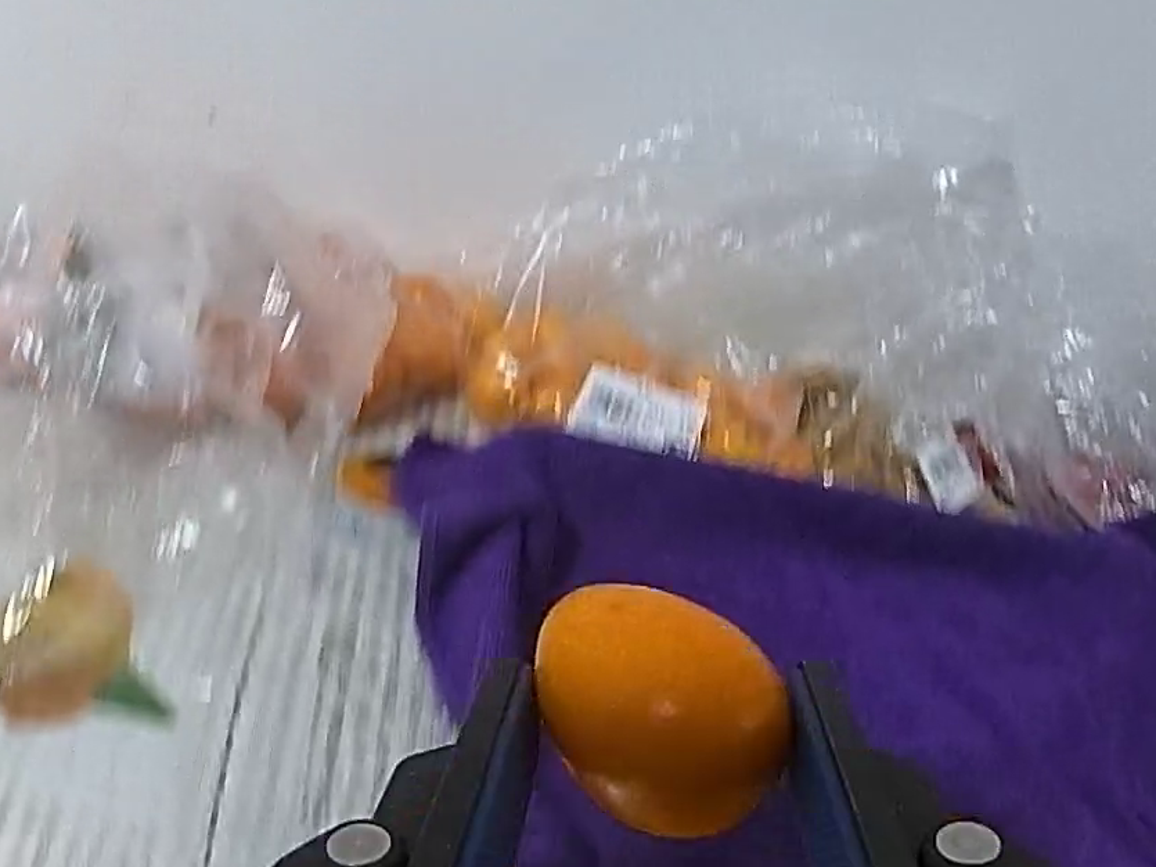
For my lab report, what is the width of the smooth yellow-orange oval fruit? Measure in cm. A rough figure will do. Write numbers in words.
four centimetres
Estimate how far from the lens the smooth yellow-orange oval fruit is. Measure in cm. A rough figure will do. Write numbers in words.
eleven centimetres
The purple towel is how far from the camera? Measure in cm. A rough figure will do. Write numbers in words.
thirty-four centimetres
